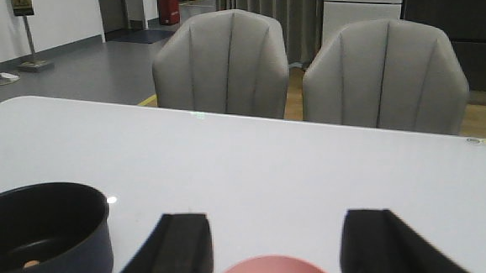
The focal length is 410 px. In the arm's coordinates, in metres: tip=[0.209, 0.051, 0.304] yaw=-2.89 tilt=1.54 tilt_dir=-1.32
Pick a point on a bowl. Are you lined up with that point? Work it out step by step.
Bowl: pixel (56, 260)
Where the gripper would land, going straight down: below the picture
Error right in the picture ≈ -0.217 m
Error up in the picture ≈ 0.228 m
Picture right, in the arm's axes = (cos(yaw), sin(yaw)) = (cos(-2.89), sin(-2.89)) = (-0.969, -0.249)
Picture up, in the arm's axes = (-sin(yaw), cos(yaw)) = (0.249, -0.969)
Move = error right · picture right + error up · picture up = -0.217 · (-0.969, -0.249) + 0.228 · (0.249, -0.969) = (0.267, -0.167) m
Goal = tip + move = (0.209, 0.051) + (0.267, -0.167) = (0.476, -0.116) m
Length of the move = √(0.267² + (-0.167)²) = 0.315 m
Lined up (within 0.02 m)? 0.315 ≥ 0.02, so no
